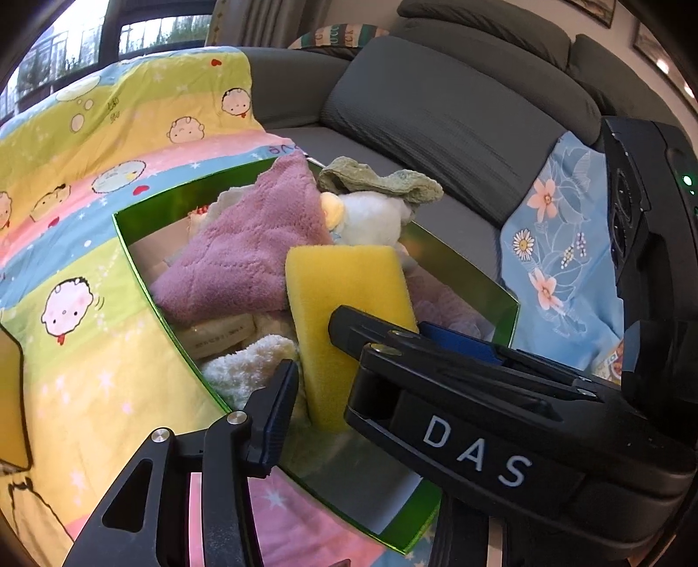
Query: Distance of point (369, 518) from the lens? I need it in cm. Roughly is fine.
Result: Estimated at 12 cm.
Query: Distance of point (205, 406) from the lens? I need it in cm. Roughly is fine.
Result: Estimated at 15 cm.
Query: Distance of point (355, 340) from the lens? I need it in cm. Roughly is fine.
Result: Estimated at 10 cm.
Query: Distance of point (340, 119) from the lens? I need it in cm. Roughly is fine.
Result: Estimated at 57 cm.
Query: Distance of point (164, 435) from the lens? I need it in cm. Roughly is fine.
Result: Estimated at 6 cm.
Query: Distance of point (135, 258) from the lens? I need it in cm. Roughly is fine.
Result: Estimated at 17 cm.
